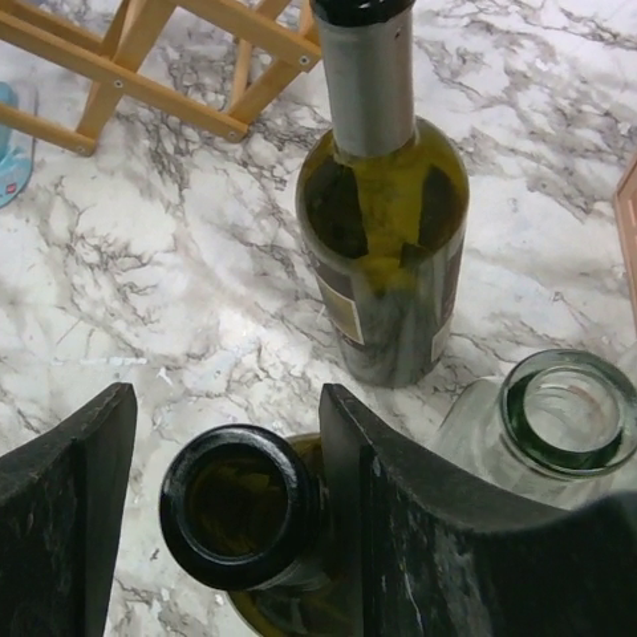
In the photo, is the wooden wine rack near x=116, y=65 right or left of the bottle near x=381, y=178? Answer: Left
Moving the wooden wine rack near x=116, y=65 so it sits at the bottle near x=381, y=178: farther from the camera, or closer to the camera? Answer: Closer
Down or up: in the picture, where is the bottle near x=381, y=178 compared with the wooden wine rack near x=116, y=65? Answer: Down
